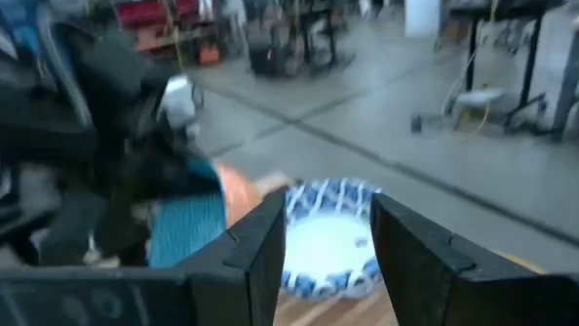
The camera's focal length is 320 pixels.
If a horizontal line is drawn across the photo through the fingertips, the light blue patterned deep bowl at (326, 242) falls below it.
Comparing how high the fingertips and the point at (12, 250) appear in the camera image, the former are higher.
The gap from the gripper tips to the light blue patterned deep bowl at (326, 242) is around 0.324 meters.
